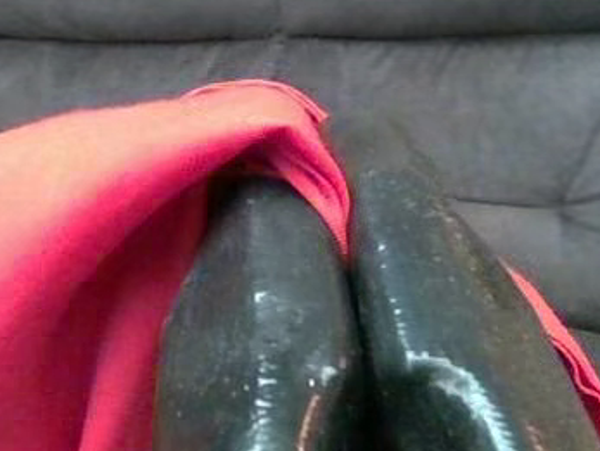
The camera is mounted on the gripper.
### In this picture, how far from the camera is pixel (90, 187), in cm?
approximately 6.6 cm

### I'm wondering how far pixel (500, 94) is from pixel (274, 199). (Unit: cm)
approximately 80.4 cm

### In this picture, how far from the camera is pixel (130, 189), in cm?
approximately 6.6 cm

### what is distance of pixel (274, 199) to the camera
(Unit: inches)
approximately 2.7 in

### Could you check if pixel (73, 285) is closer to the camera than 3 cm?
no

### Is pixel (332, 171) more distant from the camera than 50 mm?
yes

